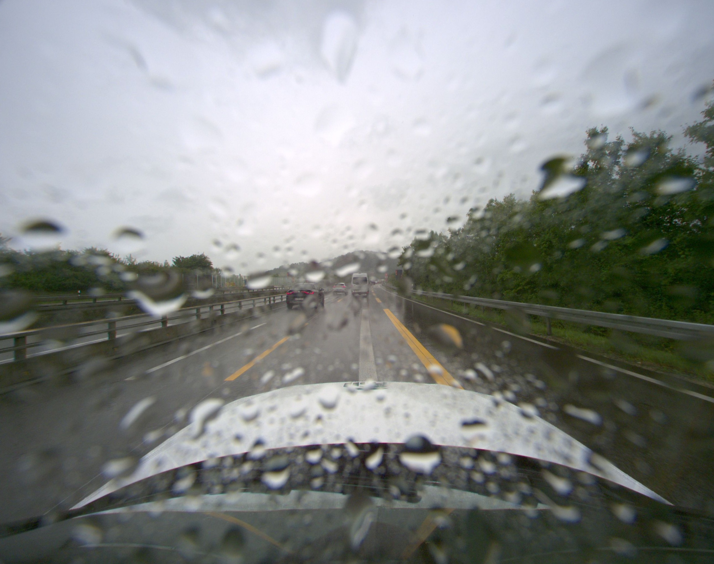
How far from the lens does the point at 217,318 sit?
31.8ft

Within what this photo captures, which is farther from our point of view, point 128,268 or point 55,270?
point 128,268

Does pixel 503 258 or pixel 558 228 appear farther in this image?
pixel 503 258

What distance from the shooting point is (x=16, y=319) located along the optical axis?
10481 mm

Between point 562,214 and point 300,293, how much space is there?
1346 centimetres

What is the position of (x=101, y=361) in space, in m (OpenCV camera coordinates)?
(-5.26, 1.61, 5.40)

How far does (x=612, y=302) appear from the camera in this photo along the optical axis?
9358 mm

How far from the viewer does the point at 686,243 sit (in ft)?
25.8

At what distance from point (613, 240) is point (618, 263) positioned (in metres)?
1.60

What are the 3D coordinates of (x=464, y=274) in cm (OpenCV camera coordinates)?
(898, -55, 2331)

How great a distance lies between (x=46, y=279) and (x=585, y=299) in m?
51.3

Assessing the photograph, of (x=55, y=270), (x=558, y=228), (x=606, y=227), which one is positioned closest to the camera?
(x=606, y=227)

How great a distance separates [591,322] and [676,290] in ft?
14.5

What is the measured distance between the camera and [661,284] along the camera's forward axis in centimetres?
840

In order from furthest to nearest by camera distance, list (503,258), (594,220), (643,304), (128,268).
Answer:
1. (128,268)
2. (503,258)
3. (594,220)
4. (643,304)

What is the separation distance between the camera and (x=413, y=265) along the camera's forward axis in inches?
1897

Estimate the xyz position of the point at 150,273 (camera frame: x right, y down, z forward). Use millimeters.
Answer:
(-37168, -1278, 46890)

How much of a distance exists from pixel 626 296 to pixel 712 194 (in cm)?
352

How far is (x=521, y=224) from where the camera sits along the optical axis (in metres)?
13.9

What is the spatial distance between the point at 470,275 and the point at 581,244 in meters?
14.1

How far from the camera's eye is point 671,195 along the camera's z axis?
9.58m

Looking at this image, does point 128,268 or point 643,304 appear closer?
point 643,304

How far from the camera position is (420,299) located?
22.8 metres
